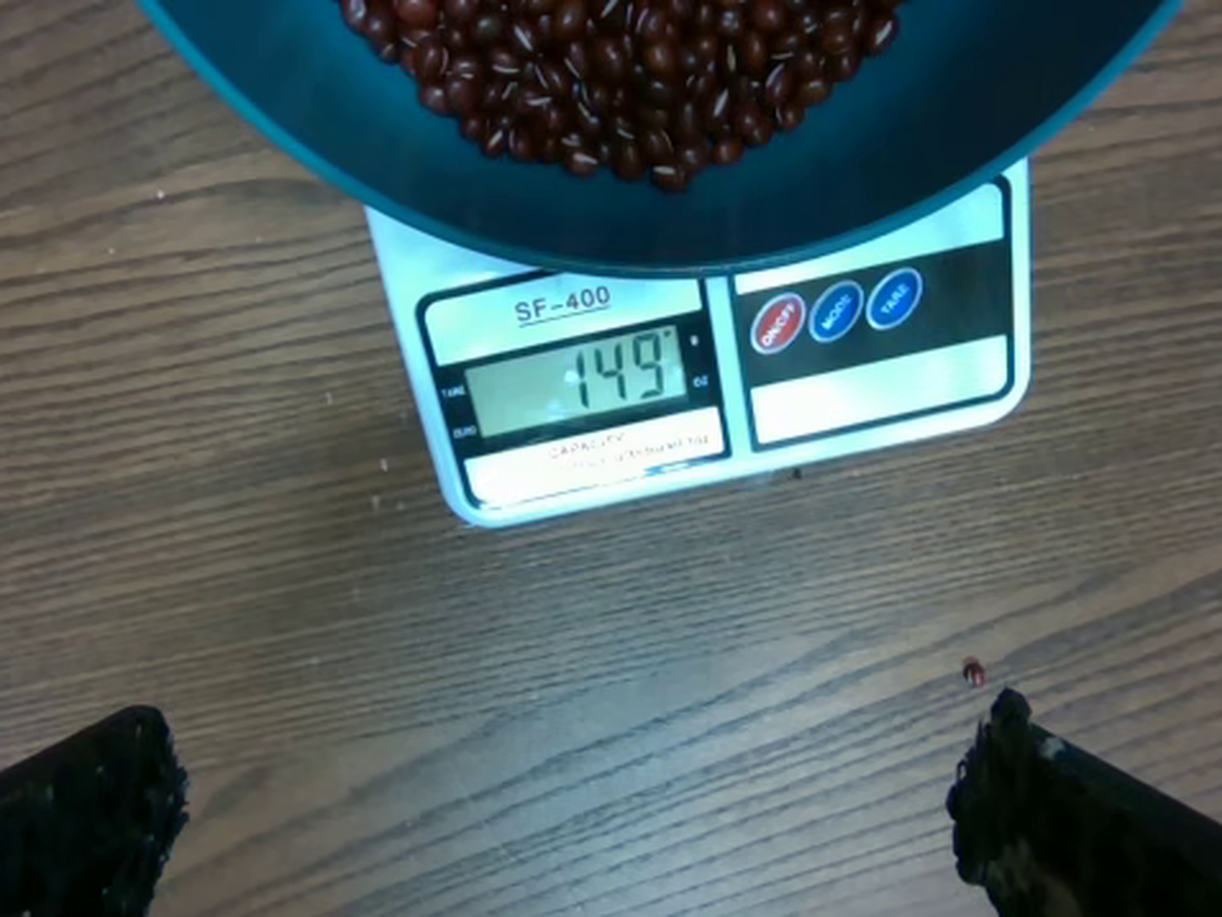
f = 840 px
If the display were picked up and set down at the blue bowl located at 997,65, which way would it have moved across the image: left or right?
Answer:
Right.
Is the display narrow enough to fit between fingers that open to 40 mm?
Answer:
Yes.
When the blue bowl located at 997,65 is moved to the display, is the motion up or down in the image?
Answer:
Down.
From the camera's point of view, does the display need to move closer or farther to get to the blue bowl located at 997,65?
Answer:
Closer.
